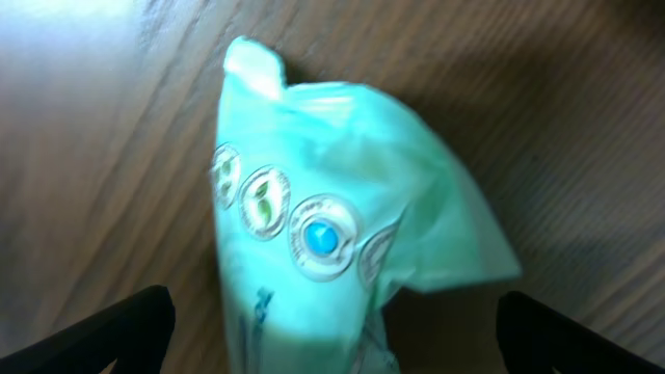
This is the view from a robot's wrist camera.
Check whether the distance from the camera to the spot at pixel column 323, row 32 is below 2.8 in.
No
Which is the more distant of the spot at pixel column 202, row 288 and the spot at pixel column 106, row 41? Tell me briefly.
The spot at pixel column 202, row 288, I'd say.
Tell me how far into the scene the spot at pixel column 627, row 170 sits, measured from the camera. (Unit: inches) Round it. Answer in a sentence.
The depth is 5 in.
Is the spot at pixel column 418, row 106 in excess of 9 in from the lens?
No
